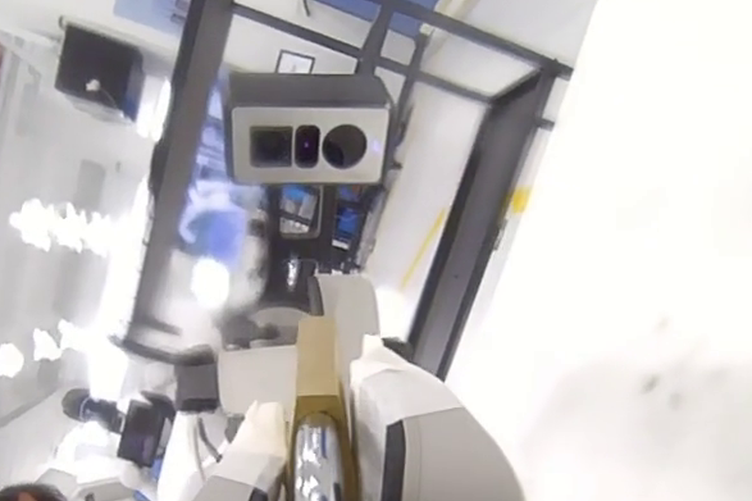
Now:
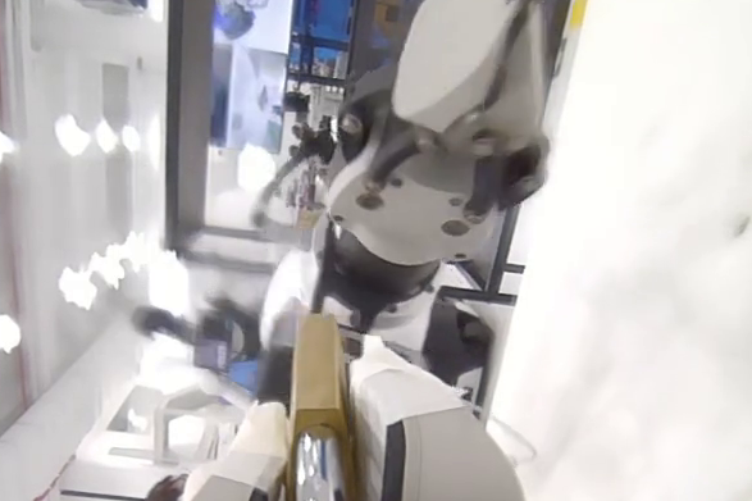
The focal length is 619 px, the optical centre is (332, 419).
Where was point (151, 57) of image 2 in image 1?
[131, 164]
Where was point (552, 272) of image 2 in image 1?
[484, 407]
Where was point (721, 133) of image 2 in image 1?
[639, 304]
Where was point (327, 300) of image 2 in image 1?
moved
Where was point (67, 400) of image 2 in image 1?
out of view
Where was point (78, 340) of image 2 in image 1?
out of view
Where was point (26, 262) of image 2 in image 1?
out of view
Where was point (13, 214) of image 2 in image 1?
out of view
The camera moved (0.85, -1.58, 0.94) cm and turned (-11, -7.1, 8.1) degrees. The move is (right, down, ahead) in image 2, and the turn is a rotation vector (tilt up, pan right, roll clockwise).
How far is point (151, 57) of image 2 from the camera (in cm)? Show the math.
Same point in image 1: (131, 164)
Lens distortion: small
Corrected for the turn = (131, 164) rotated by (11, 7.1, -8.1) degrees = (153, 53)
Parallax in y = 53 - 57 = -4 px, too small to triangulate
Estimated depth: about 466.2 cm
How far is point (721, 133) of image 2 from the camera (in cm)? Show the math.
Same point in image 1: (639, 304)
Lens distortion: too large to triangulate
Estimated depth: about 30.6 cm
